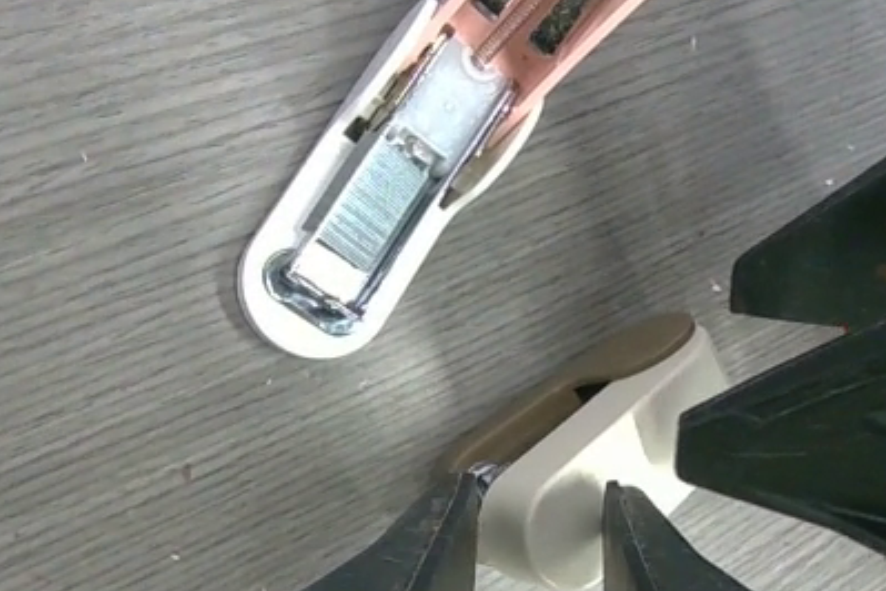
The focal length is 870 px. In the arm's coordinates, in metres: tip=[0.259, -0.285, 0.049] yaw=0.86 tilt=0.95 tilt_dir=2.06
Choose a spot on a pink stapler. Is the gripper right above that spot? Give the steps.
Pink stapler: pixel (440, 114)
Going straight down, the gripper lands at: (525, 494)
Gap right in the image ≈ -0.013 m
Gap up in the image ≈ 0.066 m
Image right, in the arm's axes = (cos(yaw), sin(yaw)) = (cos(0.86), sin(0.86)) = (0.652, 0.758)
Image up, in the arm's axes = (-sin(yaw), cos(yaw)) = (-0.758, 0.652)
Move = gap right × image right + gap up × image up = -0.013 × (0.652, 0.758) + 0.066 × (-0.758, 0.652) = (-0.059, 0.033) m
Target = tip + move = (0.259, -0.285) + (-0.059, 0.033) = (0.200, -0.252) m
Distance to move = √((-0.059)² + 0.033²) = 0.068 m
Lined up (within 0.02 m)? 0.068 ≥ 0.02, so no
